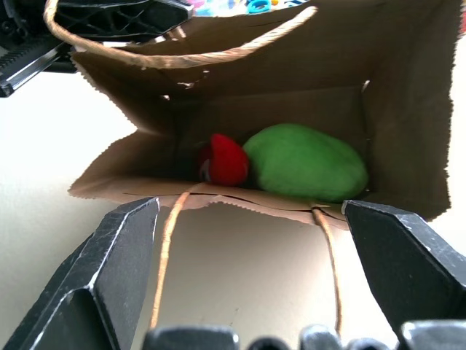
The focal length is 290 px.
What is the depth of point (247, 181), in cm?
22.8
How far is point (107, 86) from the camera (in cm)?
16.7
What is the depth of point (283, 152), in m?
0.216
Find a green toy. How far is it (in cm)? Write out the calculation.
Position in the image: (296, 160)
Edge pixels: (245, 151), (367, 173)
Size in pixels = √((367 − 245)² + (173 − 151)²) = 124 px
Physical size ≈ 9.5 cm
Depth = focal length × physical size / size in pixels = 290 × 9.5 / 124 = 22.2 cm
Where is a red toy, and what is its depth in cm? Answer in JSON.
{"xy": [222, 160], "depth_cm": 21.3}
